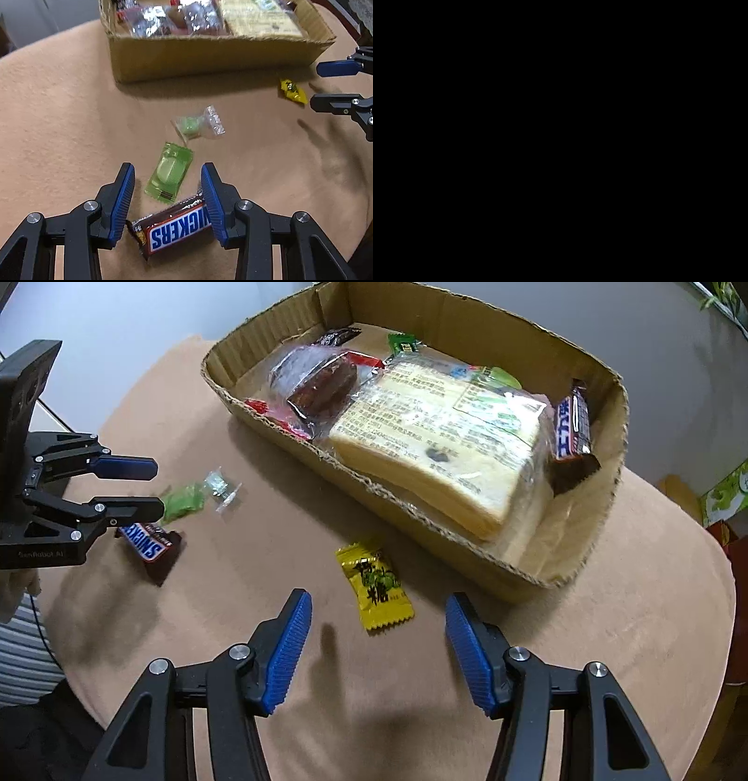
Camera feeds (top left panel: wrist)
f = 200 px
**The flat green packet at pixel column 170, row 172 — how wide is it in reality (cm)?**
2.2 cm

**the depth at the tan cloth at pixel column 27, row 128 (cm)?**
14.4 cm

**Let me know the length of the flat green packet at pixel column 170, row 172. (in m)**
0.045 m

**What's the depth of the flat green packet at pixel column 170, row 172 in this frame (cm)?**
14.4 cm

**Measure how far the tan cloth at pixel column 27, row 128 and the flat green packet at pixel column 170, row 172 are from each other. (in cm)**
13.1 cm

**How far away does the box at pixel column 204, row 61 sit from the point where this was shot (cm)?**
15.4 cm

